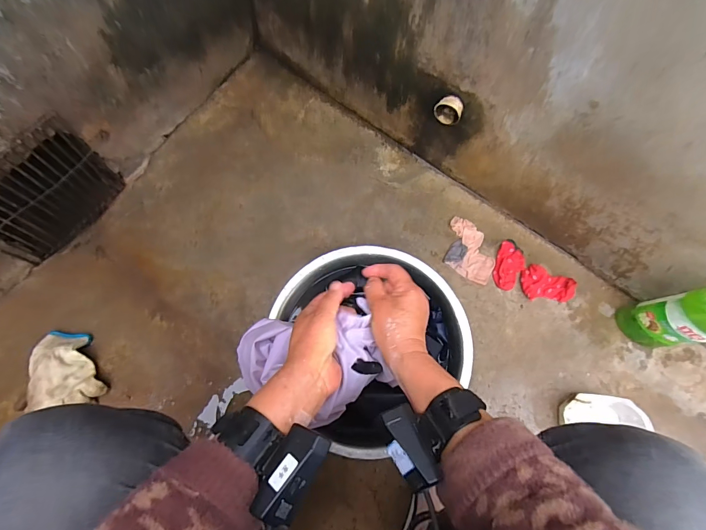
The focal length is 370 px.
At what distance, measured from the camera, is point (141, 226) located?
757 millimetres

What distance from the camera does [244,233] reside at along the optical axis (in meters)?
0.762

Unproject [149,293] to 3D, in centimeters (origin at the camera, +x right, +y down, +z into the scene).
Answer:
(-40.0, 5.7, 72.1)

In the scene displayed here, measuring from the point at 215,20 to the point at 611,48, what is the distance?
681mm

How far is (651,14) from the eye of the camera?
40.3 centimetres

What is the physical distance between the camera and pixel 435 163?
80.0 cm

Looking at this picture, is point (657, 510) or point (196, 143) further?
point (196, 143)

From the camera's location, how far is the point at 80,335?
67.5 centimetres

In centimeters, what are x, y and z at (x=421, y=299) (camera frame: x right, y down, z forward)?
(7.7, 3.9, 41.3)

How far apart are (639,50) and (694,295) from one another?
390 mm

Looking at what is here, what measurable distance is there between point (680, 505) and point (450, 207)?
59.9cm

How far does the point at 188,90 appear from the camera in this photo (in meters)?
0.773

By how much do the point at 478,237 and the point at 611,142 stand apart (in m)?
0.287

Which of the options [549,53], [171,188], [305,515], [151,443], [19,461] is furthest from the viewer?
[171,188]

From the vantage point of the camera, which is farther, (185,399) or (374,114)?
(374,114)

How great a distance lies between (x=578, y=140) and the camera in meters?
0.567

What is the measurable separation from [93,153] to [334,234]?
0.470 metres

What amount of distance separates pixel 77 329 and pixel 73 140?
0.339 meters

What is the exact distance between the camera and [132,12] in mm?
586

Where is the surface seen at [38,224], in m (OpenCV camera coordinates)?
(-0.570, -0.074, 0.666)

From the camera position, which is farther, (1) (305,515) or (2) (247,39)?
(2) (247,39)

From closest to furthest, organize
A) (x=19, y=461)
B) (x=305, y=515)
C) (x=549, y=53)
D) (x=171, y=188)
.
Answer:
(x=19, y=461) < (x=549, y=53) < (x=305, y=515) < (x=171, y=188)

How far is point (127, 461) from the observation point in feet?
0.988
